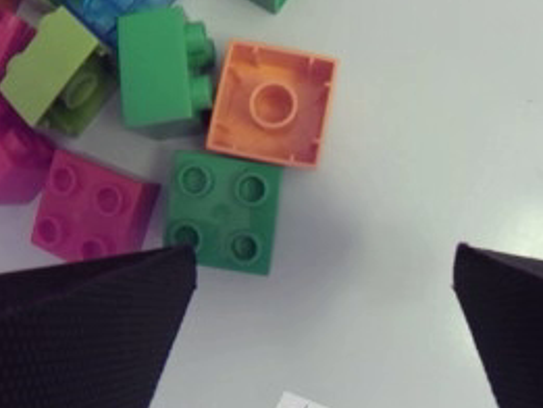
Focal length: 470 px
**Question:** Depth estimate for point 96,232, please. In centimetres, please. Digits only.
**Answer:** 13.3

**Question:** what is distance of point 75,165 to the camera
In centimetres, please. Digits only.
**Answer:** 13.2

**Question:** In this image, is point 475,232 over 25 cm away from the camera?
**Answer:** No.

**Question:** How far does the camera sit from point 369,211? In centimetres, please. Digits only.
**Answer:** 14.9

